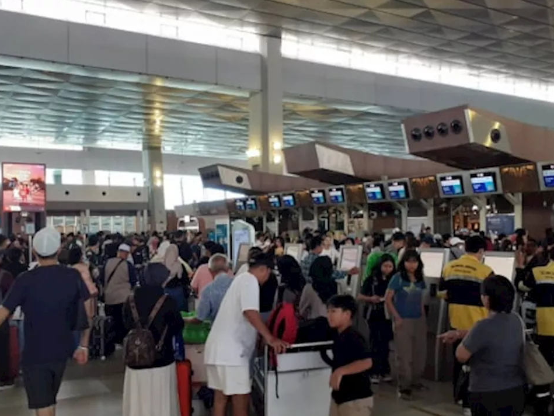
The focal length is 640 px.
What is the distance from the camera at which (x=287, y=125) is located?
29060 mm

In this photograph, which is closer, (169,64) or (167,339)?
(167,339)

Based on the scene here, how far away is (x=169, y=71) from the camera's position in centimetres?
1829

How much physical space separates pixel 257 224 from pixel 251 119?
361 centimetres

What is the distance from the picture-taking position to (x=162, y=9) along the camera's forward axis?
56.2 feet

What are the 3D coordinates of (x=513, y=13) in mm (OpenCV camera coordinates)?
(6323, -5206, 16955)

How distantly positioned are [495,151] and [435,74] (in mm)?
13357

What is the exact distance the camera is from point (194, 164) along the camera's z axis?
4246cm

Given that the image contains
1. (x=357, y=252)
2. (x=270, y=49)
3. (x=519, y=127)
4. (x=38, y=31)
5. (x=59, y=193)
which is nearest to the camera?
(x=357, y=252)

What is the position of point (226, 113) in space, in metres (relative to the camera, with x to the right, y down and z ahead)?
(-2.06, -3.88, 26.24)

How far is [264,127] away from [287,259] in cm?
1389

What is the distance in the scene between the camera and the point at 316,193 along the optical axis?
1788 cm

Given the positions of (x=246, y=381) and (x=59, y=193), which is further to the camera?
(x=59, y=193)

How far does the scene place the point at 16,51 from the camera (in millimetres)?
15741

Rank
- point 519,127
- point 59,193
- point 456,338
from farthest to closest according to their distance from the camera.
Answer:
1. point 59,193
2. point 519,127
3. point 456,338

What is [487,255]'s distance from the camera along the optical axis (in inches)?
271

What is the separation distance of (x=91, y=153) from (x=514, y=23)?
26384 millimetres

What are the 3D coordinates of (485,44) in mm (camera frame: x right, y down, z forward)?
(6624, -5190, 20107)

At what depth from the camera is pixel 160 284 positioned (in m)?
5.22

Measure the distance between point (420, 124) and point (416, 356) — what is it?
20.9 ft

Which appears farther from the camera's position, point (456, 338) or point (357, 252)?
point (357, 252)

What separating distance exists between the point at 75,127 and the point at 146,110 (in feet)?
21.6

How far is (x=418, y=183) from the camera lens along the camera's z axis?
48.7 feet
